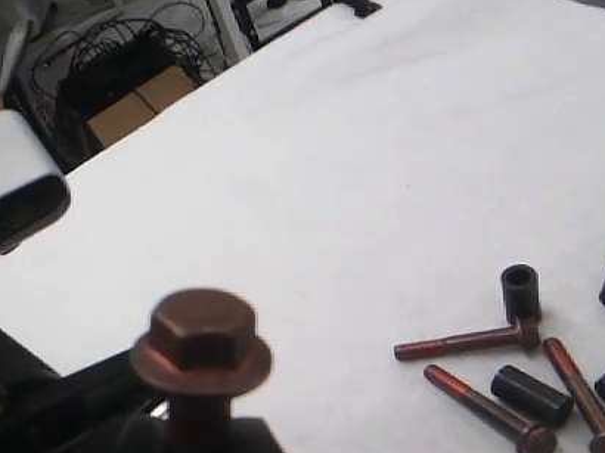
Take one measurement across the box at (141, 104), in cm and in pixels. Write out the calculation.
Physical size: about 28.9 cm
Endpoints: (96, 135), (186, 75)
Apparent size = sqrt((186 - 96)^2 + (135 - 75)^2) = 108 px
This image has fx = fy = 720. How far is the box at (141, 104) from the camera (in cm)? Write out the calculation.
Depth = focal length * physical size / apparent size = 720 * 28.9 / 108 = 192.7 cm
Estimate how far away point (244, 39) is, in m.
2.045
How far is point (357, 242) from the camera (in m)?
0.485
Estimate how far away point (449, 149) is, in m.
0.513
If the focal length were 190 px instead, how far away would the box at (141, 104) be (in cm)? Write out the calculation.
Depth = focal length * physical size / apparent size = 190 * 28.9 / 108 = 50.8 cm
